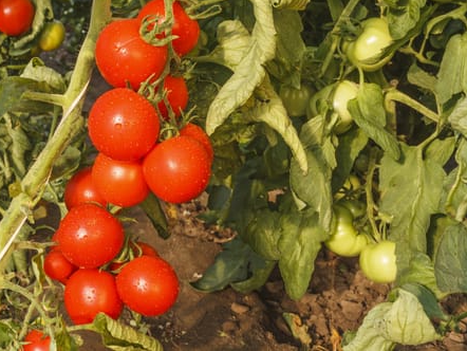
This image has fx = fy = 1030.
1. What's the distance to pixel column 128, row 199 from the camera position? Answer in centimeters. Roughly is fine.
It's roughly 85 centimeters from the lens.
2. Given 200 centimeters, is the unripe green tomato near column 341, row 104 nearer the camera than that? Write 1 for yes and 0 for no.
1
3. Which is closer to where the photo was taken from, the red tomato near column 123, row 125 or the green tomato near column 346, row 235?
The red tomato is in front.
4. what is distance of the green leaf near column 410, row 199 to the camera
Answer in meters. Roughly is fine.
The green leaf near column 410, row 199 sits about 1.06 meters away.
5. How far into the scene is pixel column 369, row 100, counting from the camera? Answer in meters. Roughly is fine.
Estimated at 1.03 meters.
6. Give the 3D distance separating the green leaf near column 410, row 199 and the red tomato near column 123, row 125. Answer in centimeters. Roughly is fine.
Best guess: 38 centimeters.
